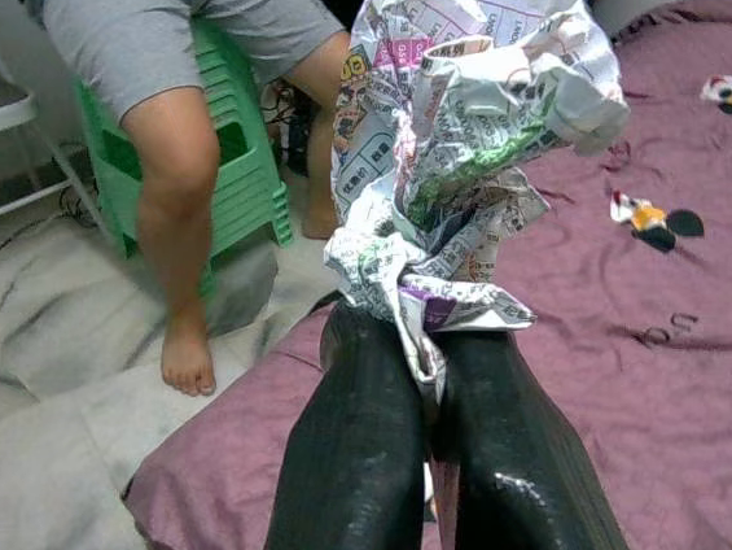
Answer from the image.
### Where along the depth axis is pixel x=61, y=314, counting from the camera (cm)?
117

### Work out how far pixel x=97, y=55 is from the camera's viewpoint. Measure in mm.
763

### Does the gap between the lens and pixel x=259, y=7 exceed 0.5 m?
yes

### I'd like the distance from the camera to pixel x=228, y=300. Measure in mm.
1160

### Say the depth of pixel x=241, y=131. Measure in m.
1.07

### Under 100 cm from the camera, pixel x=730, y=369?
yes

